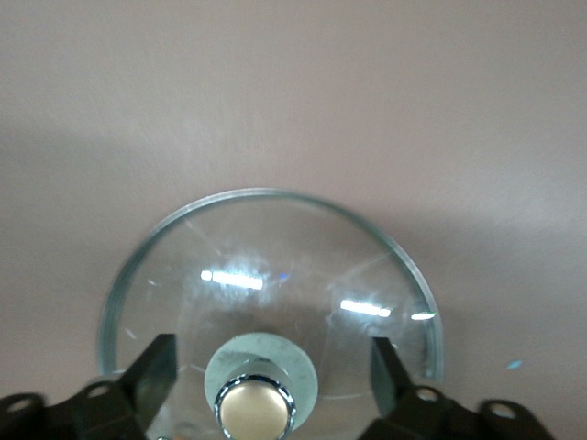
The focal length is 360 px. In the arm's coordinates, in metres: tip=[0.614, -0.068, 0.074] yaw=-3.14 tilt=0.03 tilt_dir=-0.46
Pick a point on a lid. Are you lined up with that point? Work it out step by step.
Lid: pixel (276, 274)
Where the gripper would land: (285, 305)
Offset right in the image ≈ -0.006 m
Offset up in the image ≈ 0.022 m
Image right, in the arm's axes = (cos(yaw), sin(yaw)) = (cos(-3.14), sin(-3.14)) = (-1.000, -0.002)
Image up, in the arm's axes = (-sin(yaw), cos(yaw)) = (0.002, -1.000)
Move = offset right × image right + offset up × image up = -0.006 × (-1.000, -0.002) + 0.022 × (0.002, -1.000) = (0.006, -0.022) m
Goal = tip + move = (0.614, -0.068) + (0.006, -0.022) = (0.620, -0.090) m
Distance to move = √(0.006² + (-0.022)²) = 0.023 m
Lined up (within 0.02 m)? 0.023 ≥ 0.02, so no
